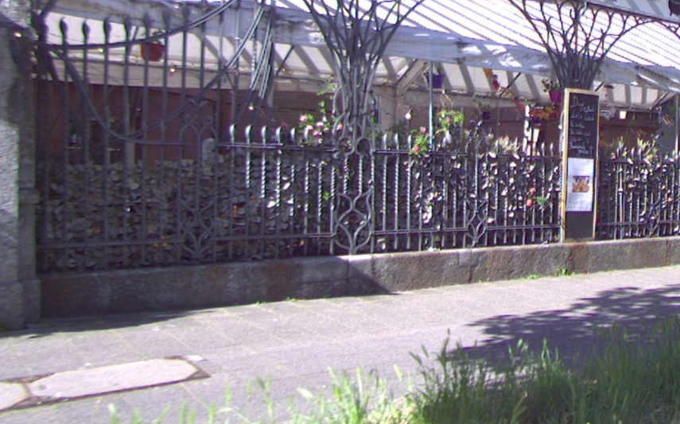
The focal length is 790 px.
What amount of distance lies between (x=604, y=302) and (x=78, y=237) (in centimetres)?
422

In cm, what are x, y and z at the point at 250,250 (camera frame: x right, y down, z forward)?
(-72, 31, 697)

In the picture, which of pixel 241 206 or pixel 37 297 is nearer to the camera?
pixel 37 297

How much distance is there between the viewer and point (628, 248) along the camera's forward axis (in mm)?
9077

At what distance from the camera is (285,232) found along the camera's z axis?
7.06m

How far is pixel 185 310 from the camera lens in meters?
6.17

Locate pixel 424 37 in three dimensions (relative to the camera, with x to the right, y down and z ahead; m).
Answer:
(0.83, -1.65, 7.72)

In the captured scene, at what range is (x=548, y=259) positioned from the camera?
847cm

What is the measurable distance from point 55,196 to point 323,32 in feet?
8.39

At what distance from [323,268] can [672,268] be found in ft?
14.2

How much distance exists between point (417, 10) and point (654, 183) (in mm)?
3757

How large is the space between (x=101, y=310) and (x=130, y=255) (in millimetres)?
490

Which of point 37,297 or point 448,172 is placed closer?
point 37,297

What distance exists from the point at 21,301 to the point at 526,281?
4.35 m

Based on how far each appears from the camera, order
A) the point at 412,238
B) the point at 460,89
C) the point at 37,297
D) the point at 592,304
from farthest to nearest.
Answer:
1. the point at 460,89
2. the point at 412,238
3. the point at 592,304
4. the point at 37,297

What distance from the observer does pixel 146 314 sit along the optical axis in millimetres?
6120

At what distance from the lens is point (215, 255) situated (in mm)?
6786

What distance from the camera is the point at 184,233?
6697 mm

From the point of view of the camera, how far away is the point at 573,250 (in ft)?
28.3

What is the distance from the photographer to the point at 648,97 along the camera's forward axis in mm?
14516

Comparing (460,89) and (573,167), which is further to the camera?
(460,89)

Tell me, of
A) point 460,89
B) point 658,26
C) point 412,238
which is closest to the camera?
point 412,238

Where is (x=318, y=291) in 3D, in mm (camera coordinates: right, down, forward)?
(-158, 662, 7106)
